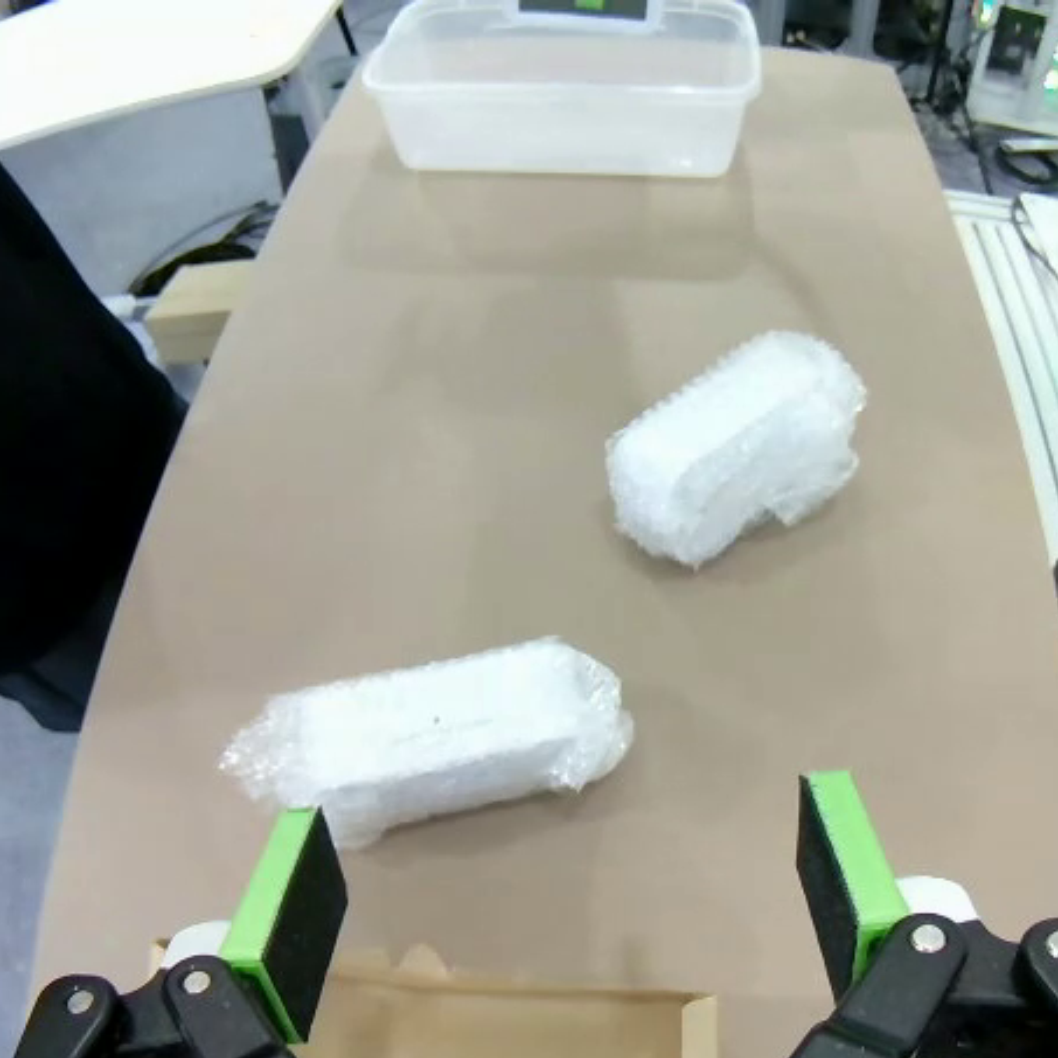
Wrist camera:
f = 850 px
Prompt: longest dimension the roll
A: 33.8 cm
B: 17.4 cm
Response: B: 17.4 cm

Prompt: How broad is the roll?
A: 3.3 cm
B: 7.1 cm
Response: B: 7.1 cm

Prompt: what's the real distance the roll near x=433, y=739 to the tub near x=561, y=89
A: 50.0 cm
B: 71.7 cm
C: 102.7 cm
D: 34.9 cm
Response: A: 50.0 cm

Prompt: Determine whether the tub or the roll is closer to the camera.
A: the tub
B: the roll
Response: B: the roll

